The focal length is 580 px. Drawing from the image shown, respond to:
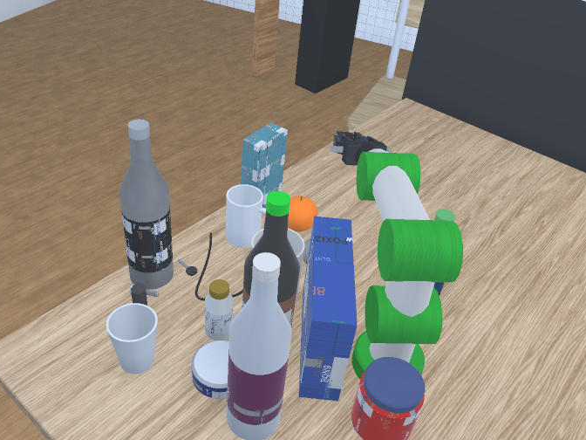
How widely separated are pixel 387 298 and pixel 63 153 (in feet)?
6.36

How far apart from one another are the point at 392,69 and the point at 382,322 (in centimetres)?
148.6

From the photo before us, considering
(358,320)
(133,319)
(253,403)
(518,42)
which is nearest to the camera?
(253,403)

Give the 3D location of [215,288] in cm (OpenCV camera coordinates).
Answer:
(-11.6, 10.3, 85.9)

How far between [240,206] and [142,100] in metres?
1.92

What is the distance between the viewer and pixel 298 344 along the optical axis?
0.92 meters

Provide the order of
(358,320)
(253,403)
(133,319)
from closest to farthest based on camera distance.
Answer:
1. (253,403)
2. (133,319)
3. (358,320)

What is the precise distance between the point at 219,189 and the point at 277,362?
1627 mm

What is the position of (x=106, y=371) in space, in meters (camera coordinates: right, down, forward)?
(-0.277, 0.225, 0.846)

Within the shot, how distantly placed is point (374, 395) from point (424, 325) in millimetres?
121

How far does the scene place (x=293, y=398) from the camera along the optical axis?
33.18 inches

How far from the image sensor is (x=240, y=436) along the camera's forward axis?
0.79 metres

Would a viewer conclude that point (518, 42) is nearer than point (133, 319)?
No

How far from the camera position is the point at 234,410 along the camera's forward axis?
758 mm

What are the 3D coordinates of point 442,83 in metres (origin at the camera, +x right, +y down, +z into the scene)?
(0.393, -0.359, 1.534)

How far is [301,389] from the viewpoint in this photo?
833 mm

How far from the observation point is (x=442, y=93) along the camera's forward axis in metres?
1.55

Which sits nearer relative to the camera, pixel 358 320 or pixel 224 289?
pixel 224 289

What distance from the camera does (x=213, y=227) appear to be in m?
1.12

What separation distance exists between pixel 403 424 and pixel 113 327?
424 millimetres

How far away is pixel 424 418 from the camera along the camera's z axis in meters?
0.84

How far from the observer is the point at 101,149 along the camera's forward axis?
7.876 ft
